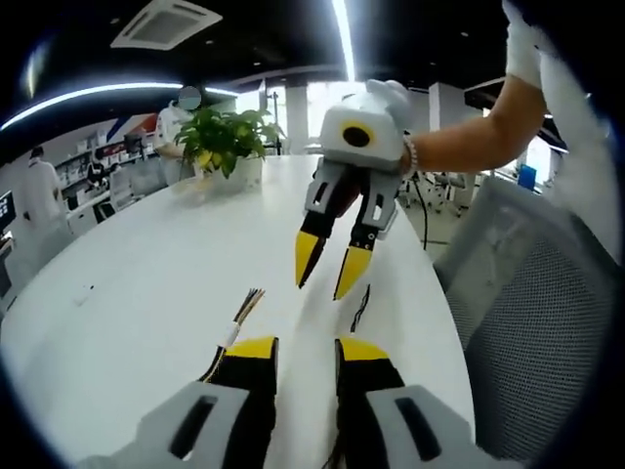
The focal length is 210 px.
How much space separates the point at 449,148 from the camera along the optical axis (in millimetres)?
211

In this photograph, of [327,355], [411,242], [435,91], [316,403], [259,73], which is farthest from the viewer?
[259,73]

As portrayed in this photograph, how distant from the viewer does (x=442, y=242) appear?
1823mm

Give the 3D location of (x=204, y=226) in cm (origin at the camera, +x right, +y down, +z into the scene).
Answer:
(-25.1, -3.6, 44.2)

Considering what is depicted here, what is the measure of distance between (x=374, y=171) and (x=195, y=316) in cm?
25.7

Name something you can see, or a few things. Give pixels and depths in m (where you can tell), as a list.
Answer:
- multi-wire cable [241, 318]
- dark cable [361, 308]
- white table [145, 294]: 0.234 m

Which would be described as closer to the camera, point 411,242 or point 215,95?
point 411,242

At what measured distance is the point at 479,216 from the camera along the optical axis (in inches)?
8.49

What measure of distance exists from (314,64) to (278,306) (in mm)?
4956

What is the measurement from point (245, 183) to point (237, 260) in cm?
41.6

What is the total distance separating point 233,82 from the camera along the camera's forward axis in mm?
3681

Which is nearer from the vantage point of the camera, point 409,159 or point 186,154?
point 409,159

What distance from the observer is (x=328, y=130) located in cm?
15.9

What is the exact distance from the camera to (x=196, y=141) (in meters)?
0.523

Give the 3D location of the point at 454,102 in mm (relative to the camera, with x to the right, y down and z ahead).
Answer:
(3112, -3023, 2876)

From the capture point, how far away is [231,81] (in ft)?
11.830

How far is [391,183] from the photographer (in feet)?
0.598

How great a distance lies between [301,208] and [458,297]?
1.293 feet
